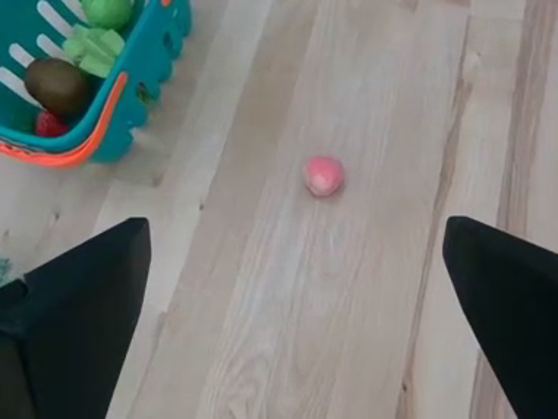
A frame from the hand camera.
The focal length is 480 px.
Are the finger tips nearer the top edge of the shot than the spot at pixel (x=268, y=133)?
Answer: No.
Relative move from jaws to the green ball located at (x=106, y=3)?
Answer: 16.2 cm left, 4.1 cm up, 39.4 cm forward.
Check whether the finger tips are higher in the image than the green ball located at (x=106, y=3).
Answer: No.
